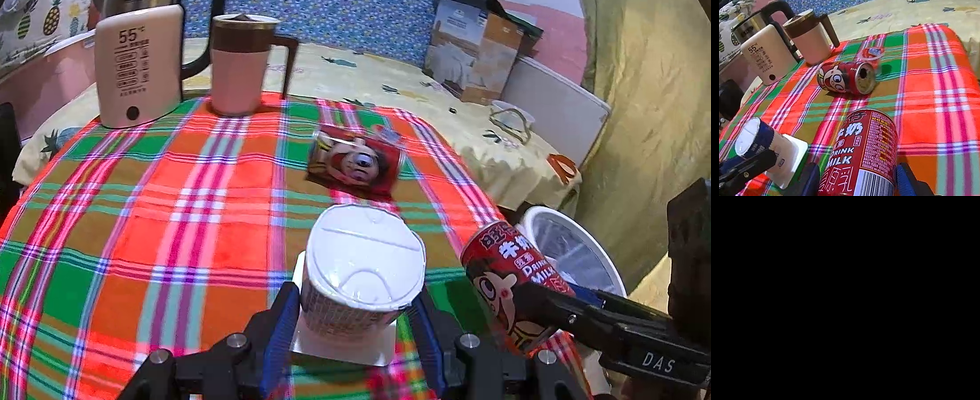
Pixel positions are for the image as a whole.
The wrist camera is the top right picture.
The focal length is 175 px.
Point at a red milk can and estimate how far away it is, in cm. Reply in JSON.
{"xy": [863, 162], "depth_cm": 10.5}
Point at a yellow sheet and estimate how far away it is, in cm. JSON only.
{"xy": [974, 19], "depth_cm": 47.1}
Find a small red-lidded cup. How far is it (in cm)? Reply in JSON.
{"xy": [872, 52], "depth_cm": 26.9}
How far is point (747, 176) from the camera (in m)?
0.128
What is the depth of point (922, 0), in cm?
86.2
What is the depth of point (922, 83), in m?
0.230
